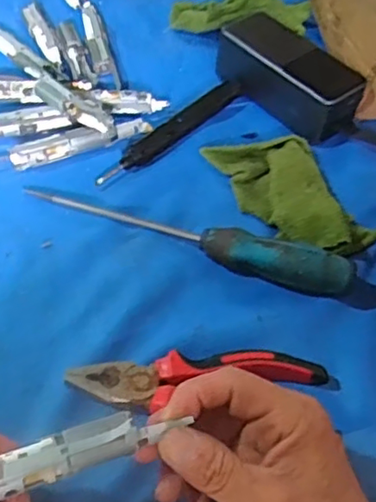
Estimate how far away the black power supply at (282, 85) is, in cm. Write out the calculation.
Opposite edges: (220, 29), (352, 118)
Real size across the view ~ 14.0 cm
Apparent size = sqrt((352 - 220)**2 + (118 - 29)**2) = 159 px
Focal length ~ 600 px
Distance from the camera = focal length * real size / apparent size = 600 * 14.0 / 159 = 52.8 cm
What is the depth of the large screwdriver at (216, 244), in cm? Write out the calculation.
Opposite edges: (25, 189), (356, 274)
Real size across the view ~ 24.5 cm
Apparent size = sqrt((356 - 25)**2 + (274 - 189)**2) = 342 px
Distance from the camera = focal length * real size / apparent size = 600 * 24.5 / 342 = 43.0 cm
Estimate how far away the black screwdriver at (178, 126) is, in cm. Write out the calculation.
Opposite edges: (95, 185), (240, 86)
Real size across the view ~ 14.9 cm
Apparent size = sqrt((240 - 95)**2 + (185 - 86)**2) = 176 px
Distance from the camera = focal length * real size / apparent size = 600 * 14.9 / 176 = 50.8 cm
